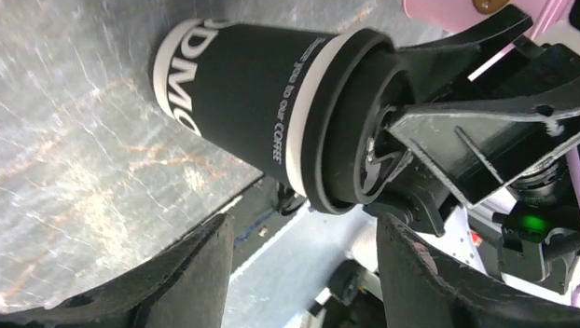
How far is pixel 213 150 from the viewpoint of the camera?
31.0cm

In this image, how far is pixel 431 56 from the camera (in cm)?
23.0

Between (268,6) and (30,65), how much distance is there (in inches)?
5.94

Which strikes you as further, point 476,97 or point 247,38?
point 476,97

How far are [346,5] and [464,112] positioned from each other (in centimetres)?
19.6

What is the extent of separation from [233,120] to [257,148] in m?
0.018

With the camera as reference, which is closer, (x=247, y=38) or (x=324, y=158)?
(x=324, y=158)

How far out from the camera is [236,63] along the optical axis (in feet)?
0.621

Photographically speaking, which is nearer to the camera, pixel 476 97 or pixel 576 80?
pixel 576 80

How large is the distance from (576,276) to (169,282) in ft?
1.365

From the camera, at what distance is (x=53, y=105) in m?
0.195

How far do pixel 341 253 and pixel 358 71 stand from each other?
0.680 meters

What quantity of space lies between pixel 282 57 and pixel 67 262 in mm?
189

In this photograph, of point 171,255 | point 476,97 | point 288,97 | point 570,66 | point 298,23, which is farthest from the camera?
point 298,23

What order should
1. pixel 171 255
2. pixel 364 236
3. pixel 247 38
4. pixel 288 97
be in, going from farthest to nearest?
pixel 364 236 → pixel 247 38 → pixel 288 97 → pixel 171 255

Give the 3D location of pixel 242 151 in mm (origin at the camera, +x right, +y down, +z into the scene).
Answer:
(-23, -6, 200)

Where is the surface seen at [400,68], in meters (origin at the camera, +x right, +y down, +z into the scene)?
(0.049, -0.042, 0.177)

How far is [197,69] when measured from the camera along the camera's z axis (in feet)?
0.662

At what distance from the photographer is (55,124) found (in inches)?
7.93

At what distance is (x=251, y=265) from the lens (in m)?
0.474

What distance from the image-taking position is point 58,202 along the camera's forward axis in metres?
0.226

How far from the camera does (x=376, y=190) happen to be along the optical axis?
8.01 inches

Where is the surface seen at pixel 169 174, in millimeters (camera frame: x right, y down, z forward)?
(-84, 8, 286)
